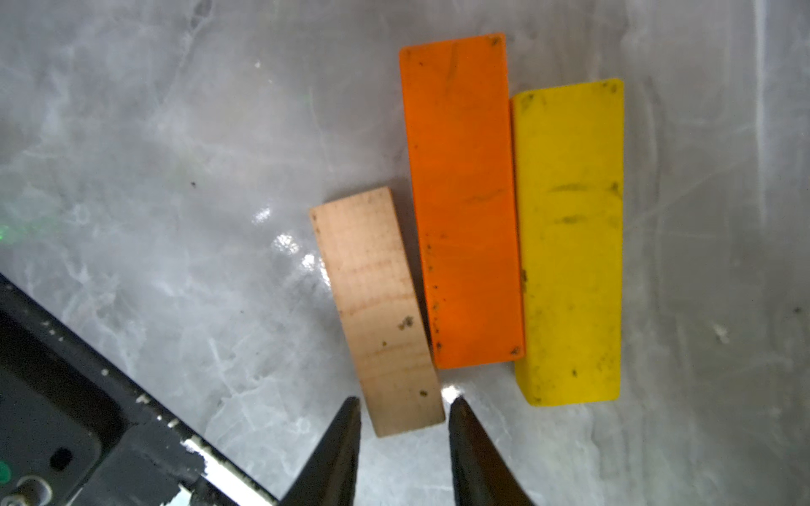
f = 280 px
**With 0.02 meters more along my pointing direction, would I still be short of the plain plank at (376, 307)?
A: No
B: Yes**
A

**The gripper needs to line up with the plain plank at (376, 307); what side-to-side move does that take in metres?**
0.009 meters left.

